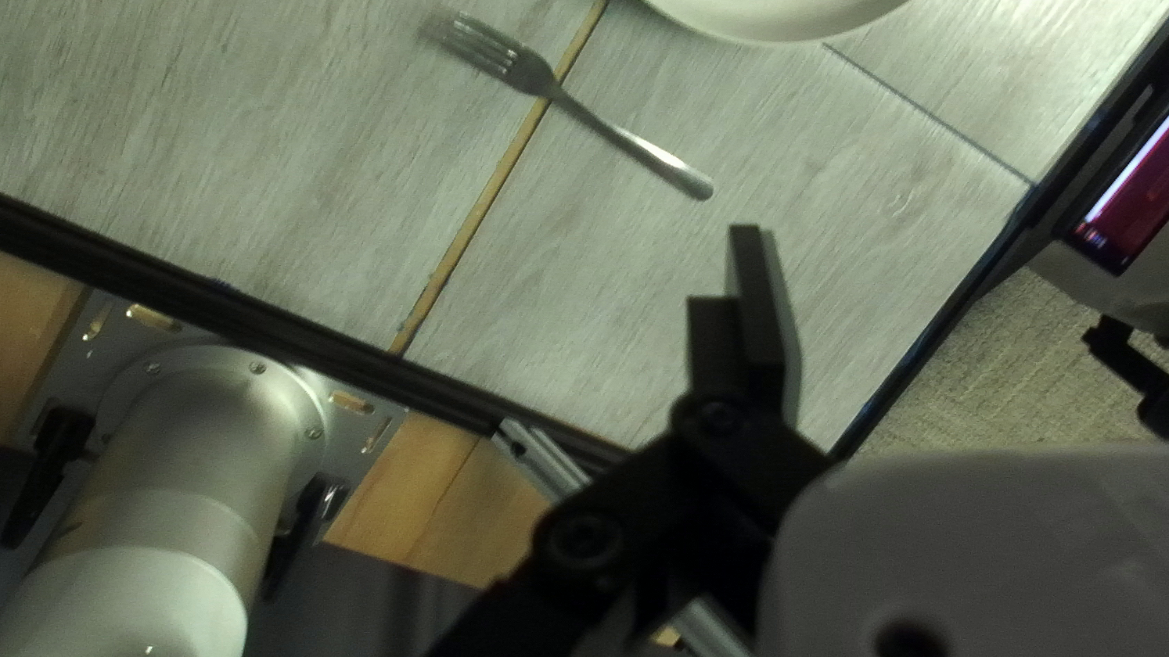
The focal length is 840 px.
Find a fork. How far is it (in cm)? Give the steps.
Position in the image: (495, 52)
Edge pixels: (449, 25), (712, 184)
Size in the image = √((712 − 449)² + (184 − 25)²) = 307 px
Actual size ≈ 17.5 cm
Distance = focal length × actual size ÷ size in the image = 840 × 17.5 ÷ 307 = 47.9 cm
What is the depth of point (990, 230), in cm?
56.6
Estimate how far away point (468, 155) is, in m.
0.479
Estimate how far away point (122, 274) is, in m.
0.460
